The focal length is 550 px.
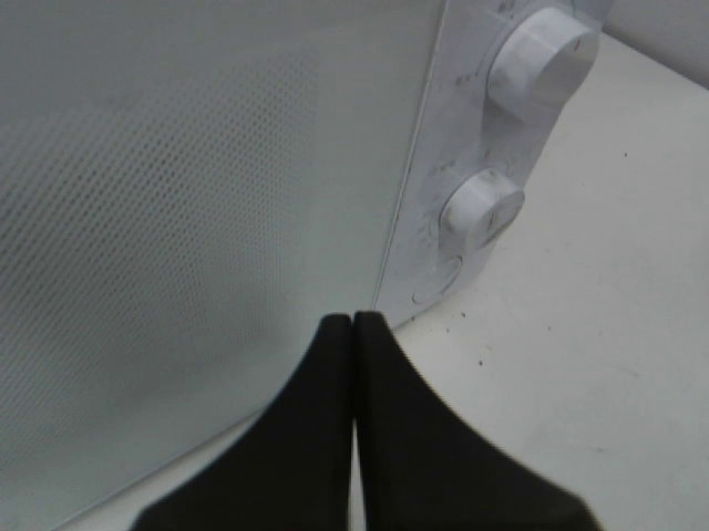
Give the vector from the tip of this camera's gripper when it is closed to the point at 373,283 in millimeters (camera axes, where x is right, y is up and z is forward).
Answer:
(11, 11, 147)

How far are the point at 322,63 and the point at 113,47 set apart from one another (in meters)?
0.058

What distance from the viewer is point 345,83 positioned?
0.166 meters

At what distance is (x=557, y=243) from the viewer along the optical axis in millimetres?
405

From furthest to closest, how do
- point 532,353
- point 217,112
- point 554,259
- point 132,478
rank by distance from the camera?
1. point 554,259
2. point 532,353
3. point 132,478
4. point 217,112

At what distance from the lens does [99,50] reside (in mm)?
112

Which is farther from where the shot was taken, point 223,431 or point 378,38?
point 223,431

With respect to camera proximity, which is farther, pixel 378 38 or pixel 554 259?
pixel 554 259

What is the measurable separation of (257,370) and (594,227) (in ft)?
0.970

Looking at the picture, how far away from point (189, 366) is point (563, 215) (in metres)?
0.321

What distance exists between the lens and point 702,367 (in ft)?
1.093

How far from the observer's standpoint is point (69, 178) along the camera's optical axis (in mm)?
126

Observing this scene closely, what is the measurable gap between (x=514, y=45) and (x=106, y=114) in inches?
6.12

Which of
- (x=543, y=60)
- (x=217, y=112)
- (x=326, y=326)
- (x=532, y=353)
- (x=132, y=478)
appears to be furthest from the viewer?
(x=532, y=353)

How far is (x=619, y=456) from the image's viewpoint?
0.946 feet

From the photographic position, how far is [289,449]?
0.228 ft

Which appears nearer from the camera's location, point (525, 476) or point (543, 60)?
point (525, 476)

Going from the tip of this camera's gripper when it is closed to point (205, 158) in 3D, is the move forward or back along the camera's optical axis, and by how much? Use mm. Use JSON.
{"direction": "forward", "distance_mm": 26}

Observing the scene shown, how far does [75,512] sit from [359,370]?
19.4 cm

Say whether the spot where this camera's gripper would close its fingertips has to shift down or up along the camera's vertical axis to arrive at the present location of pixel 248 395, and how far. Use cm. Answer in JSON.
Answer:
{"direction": "down", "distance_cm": 4.1}

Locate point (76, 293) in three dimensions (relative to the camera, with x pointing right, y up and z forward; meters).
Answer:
(-0.074, -0.014, 0.149)

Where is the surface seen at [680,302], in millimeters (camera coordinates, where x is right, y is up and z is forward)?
(220, -41, 370)

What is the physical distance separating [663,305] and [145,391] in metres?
0.328

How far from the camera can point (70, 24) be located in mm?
106

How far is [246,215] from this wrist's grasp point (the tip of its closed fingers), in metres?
0.073

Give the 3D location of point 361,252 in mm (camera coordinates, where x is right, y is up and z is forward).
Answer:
(4, -5, 240)

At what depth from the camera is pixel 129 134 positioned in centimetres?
12.8
